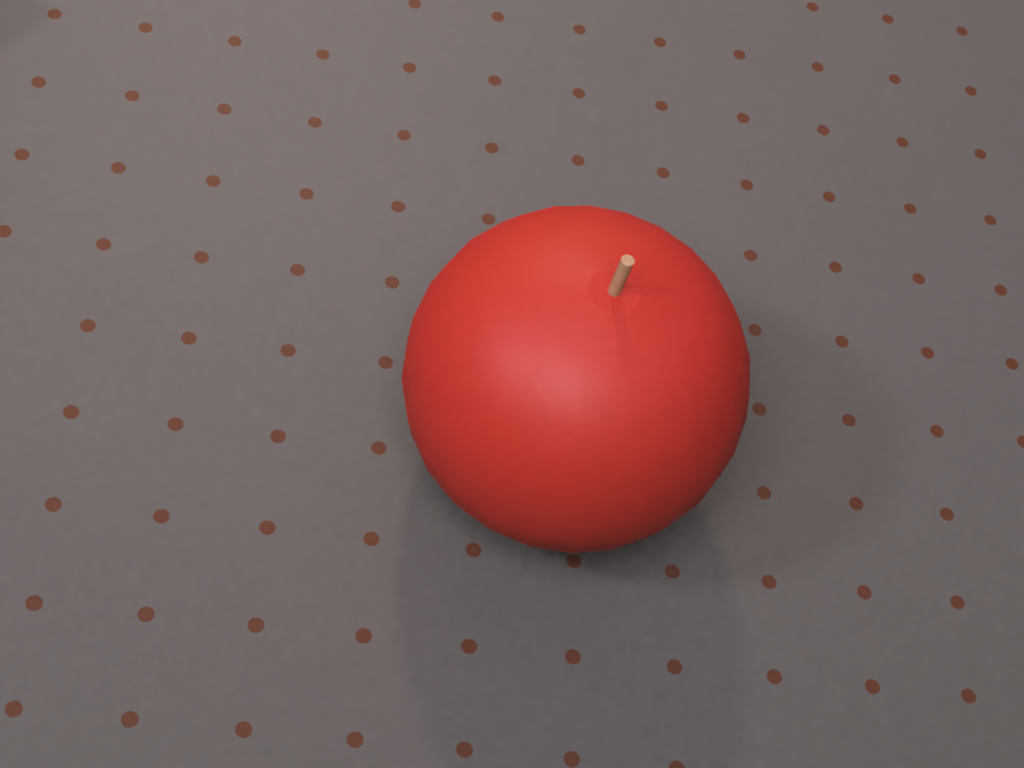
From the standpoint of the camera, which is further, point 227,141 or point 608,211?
point 227,141

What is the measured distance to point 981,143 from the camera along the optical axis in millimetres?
431

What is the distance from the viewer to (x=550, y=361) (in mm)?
299

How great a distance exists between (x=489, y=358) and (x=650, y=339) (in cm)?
3.0

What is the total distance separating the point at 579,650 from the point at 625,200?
0.387ft

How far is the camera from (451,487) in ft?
1.044

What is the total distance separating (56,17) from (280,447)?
127mm

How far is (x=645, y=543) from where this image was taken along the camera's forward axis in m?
0.352

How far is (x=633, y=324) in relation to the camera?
302mm

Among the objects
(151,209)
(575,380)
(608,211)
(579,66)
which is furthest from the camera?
(579,66)

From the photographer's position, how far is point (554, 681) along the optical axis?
33.2cm

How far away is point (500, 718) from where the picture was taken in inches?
12.85

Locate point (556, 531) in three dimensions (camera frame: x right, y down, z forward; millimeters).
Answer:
(9, 28, 313)

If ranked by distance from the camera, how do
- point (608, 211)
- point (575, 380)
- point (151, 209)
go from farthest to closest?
point (151, 209) → point (608, 211) → point (575, 380)

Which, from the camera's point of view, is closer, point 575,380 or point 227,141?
point 575,380

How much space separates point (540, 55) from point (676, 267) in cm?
12.3

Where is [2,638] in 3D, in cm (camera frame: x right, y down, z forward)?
(-9.8, 4.9, 31.5)

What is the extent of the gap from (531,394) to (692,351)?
0.032 m

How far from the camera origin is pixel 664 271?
0.311 meters

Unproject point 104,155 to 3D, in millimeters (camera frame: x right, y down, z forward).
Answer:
(-93, -52, 377)

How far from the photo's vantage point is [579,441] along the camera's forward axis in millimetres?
299
